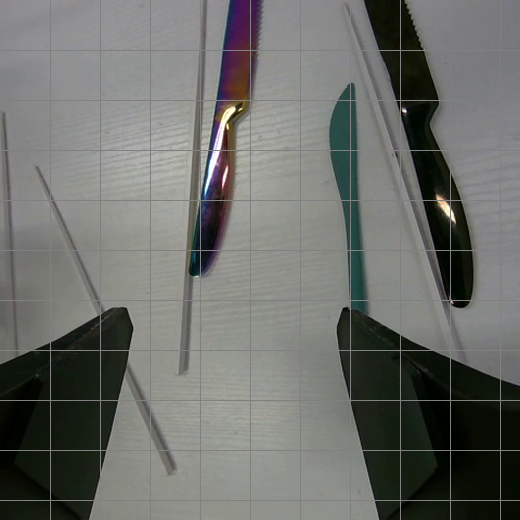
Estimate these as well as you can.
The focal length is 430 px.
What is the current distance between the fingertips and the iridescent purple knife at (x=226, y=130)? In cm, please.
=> Approx. 13.8 cm.
